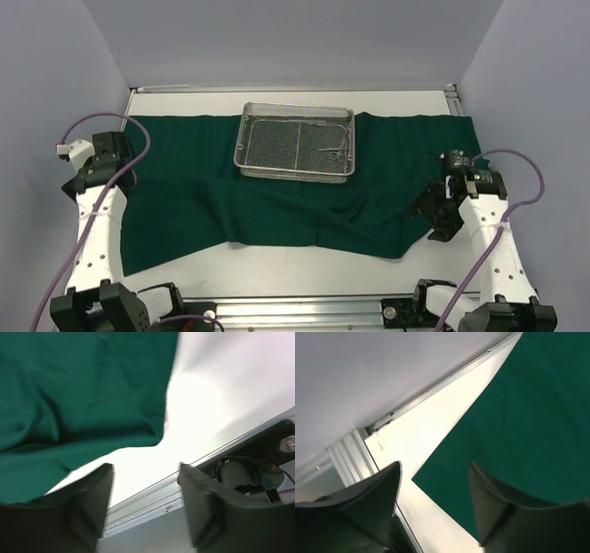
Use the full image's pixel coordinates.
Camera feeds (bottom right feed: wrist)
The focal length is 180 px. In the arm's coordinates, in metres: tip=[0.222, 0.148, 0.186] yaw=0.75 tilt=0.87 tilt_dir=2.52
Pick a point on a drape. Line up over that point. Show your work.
Drape: pixel (525, 424)
Spot straight below the gripper: (462, 450)
Offset right in the picture ≈ 0.102 m
Offset up in the picture ≈ 0.045 m
Picture right, in the arm's axes = (cos(yaw), sin(yaw)) = (cos(0.75), sin(0.75)) = (0.732, 0.682)
Picture up, in the arm's axes = (-sin(yaw), cos(yaw)) = (-0.682, 0.732)
Move = offset right × picture right + offset up × picture up = 0.102 × (0.732, 0.682) + 0.045 × (-0.682, 0.732) = (0.044, 0.103) m
Target = tip + move = (0.222, 0.148) + (0.044, 0.103) = (0.266, 0.251) m
Distance to move = √(0.044² + 0.103²) = 0.112 m
Lined up before the move (within 0.02 m)? 0.112 ≥ 0.02, so no
